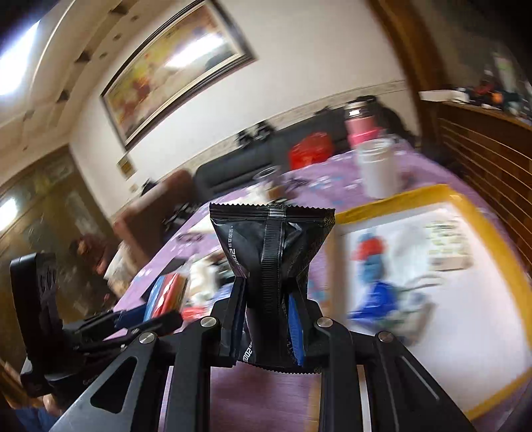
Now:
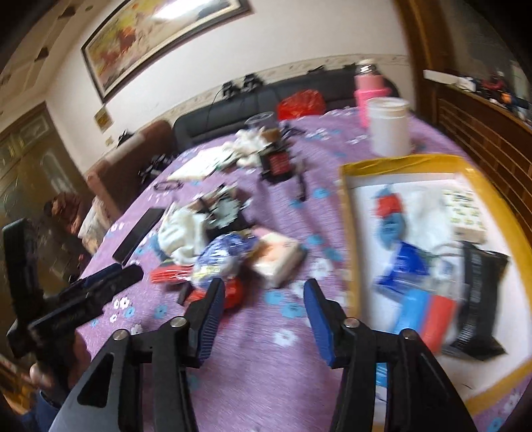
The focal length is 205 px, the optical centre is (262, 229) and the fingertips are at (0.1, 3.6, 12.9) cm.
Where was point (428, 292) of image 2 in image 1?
[397, 321]
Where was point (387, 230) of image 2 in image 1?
[366, 271]
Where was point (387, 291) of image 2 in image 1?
[360, 323]
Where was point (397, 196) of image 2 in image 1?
[378, 239]
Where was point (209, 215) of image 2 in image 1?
[219, 267]
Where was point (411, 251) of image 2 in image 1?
[383, 288]
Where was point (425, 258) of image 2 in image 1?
[396, 293]
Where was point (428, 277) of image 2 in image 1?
[396, 309]
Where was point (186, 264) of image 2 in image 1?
[202, 306]
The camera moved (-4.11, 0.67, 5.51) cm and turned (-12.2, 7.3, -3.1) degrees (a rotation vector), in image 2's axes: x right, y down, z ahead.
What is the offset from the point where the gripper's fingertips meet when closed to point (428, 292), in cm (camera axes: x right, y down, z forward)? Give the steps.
Match in image 1: (397, 321)
Lens distortion: too large to triangulate
Depth by eye ≈ 12.5 cm
Right of the camera ≈ 14.1 cm
Down from the camera ≈ 5.3 cm
From the fingertips = (right, down, depth) − fingertips = (14.1, 5.3, 12.5) − (0.1, 3.6, 12.9) = (14.0, 1.7, -0.4) cm
Between the fingers? no
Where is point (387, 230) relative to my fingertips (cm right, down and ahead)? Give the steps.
Match in image 1: (366, 271)
Lens distortion: too large to triangulate
Depth by eye ≈ 19.8 cm
Right of the camera ≈ 13.9 cm
Down from the camera ≈ 0.0 cm
From the fingertips = (right, down, depth) − fingertips = (13.9, 0.0, 19.8) − (0.1, 3.6, 12.9) = (13.8, -3.6, 6.9) cm
Between the fingers? no
